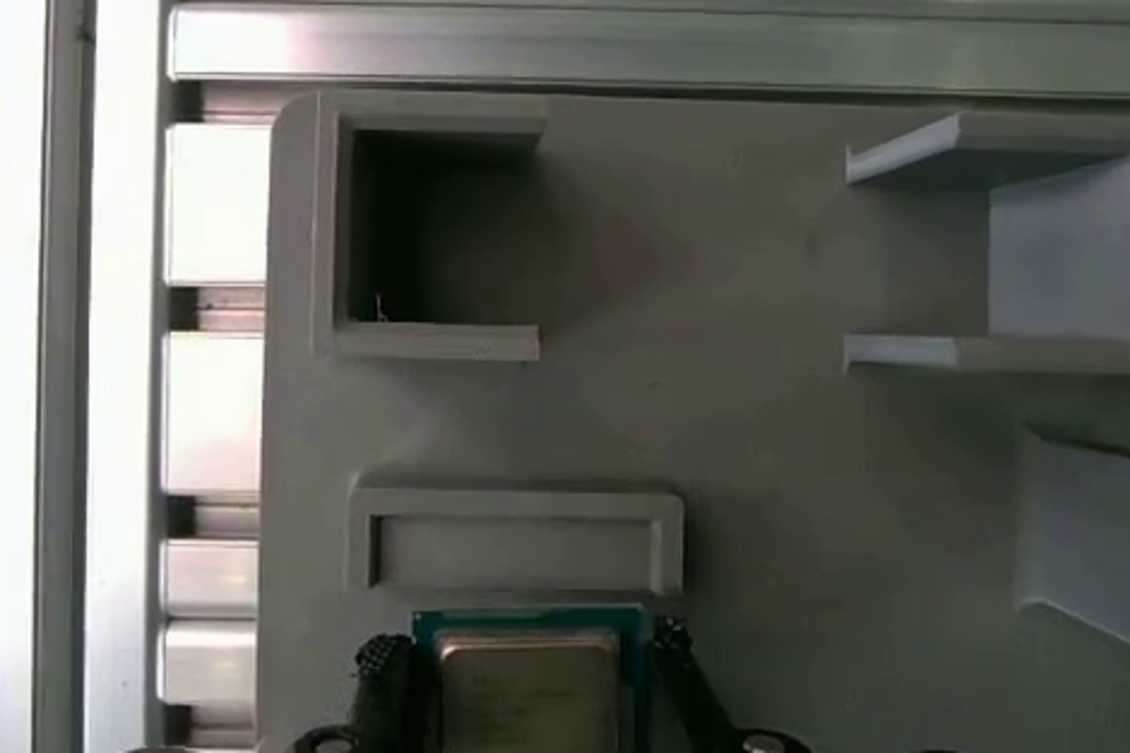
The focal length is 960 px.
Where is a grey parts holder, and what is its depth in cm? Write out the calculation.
Location: (1080, 193)
Edge pixels: (1009, 116), (1009, 371)
Size in pixels = 371 - 116 = 255 px
Actual size ≈ 3.8 cm
Depth = focal length × actual size / size in pixels = 960 × 3.8 / 255 = 14.3 cm
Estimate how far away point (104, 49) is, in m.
0.184
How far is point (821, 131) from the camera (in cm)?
17.9
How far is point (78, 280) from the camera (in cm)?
18.6
